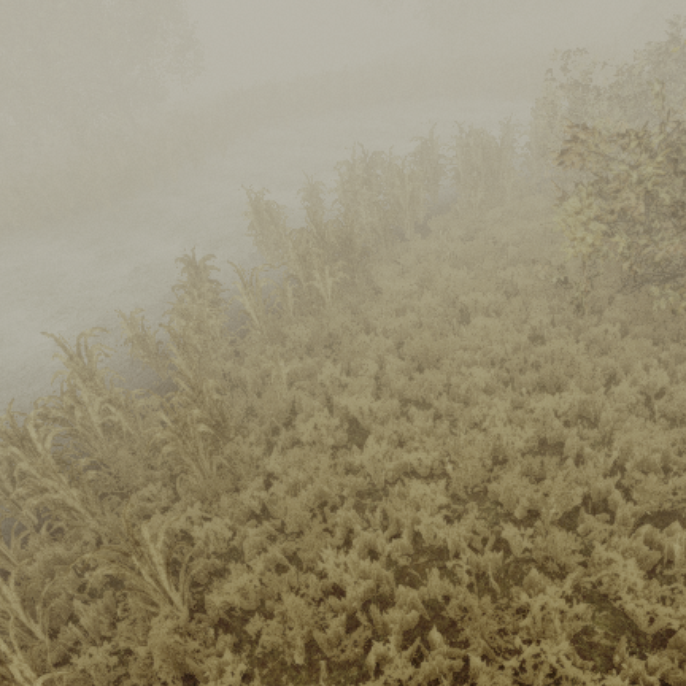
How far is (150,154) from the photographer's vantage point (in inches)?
913

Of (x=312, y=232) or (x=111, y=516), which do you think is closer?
(x=111, y=516)

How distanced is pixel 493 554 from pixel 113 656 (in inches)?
160

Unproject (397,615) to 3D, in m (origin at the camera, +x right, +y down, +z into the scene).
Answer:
(0.55, 2.74, 4.82)

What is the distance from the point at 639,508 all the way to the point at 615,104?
10.6 metres

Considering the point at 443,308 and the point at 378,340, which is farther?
the point at 443,308

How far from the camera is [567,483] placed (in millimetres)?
5824

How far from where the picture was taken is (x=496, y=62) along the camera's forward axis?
87.5 feet

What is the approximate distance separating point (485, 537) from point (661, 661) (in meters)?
2.06

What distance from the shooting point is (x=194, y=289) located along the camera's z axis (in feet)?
31.8

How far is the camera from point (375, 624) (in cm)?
500

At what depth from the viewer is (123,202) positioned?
21519 mm

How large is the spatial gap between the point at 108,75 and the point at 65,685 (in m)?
28.9

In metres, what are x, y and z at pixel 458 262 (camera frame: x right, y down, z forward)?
(2.62, -1.76, 11.67)

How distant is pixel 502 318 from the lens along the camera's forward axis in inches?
357

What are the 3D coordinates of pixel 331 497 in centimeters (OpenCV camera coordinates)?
(-15, 207, 656)

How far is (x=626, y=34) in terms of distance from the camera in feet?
100

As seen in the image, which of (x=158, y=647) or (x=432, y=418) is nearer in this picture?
(x=158, y=647)

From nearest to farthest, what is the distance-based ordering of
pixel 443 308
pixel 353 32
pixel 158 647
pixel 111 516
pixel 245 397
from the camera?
pixel 158 647
pixel 111 516
pixel 245 397
pixel 443 308
pixel 353 32

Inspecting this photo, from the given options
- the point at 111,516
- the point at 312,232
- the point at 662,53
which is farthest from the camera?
the point at 662,53

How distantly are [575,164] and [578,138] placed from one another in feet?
1.34

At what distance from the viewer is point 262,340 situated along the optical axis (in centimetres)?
974
